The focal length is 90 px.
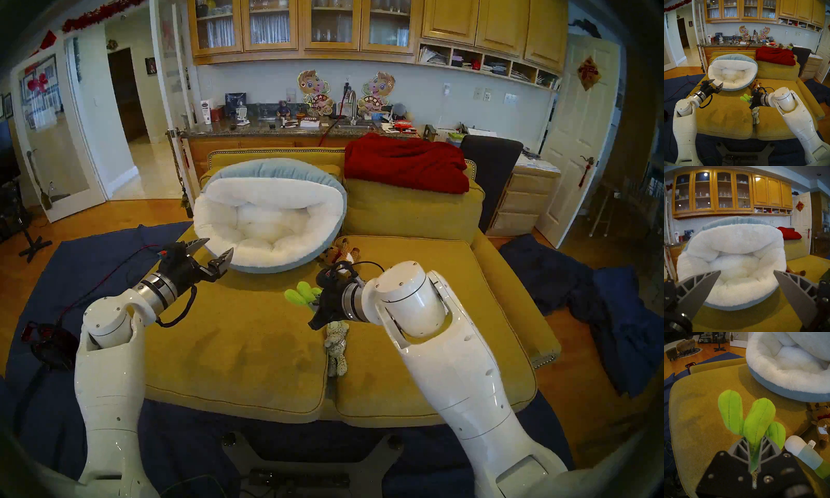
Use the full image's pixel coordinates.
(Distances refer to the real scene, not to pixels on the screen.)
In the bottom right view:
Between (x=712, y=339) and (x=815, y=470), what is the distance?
4.72 metres

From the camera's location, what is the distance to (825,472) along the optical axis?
0.16 m

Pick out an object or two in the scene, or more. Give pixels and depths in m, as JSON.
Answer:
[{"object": "white-blue-green tube", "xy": [808, 456], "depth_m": 0.202}]

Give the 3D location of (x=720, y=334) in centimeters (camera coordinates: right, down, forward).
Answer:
(-114.7, -327.0, 298.6)

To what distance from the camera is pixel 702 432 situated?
0.25 metres

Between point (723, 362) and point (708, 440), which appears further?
point (723, 362)

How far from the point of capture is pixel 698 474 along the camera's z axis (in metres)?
0.20

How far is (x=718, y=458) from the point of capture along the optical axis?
72 millimetres

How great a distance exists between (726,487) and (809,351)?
0.46 metres

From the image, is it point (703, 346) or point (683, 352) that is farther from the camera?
point (703, 346)

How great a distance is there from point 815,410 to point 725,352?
3.08 meters

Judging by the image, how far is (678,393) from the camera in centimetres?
36.0

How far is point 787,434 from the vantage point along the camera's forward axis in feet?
0.90

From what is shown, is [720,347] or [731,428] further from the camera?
[720,347]

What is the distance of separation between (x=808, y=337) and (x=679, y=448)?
54.0 cm

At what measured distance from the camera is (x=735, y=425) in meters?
0.10

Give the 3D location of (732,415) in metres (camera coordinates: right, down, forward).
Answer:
(-0.017, 0.000, 0.100)

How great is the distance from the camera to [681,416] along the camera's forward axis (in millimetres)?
286
